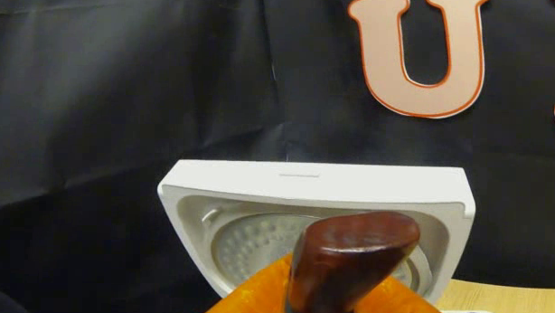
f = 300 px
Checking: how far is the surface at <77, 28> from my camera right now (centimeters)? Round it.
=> It's roughly 44 cm from the lens.
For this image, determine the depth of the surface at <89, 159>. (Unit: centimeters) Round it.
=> About 57 cm.
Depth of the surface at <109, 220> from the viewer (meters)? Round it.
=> 0.57 m.
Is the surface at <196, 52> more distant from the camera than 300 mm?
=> Yes
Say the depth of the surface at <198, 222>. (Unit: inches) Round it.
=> It's roughly 9 in from the lens.
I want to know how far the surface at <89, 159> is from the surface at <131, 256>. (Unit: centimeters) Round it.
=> Approximately 26 cm.
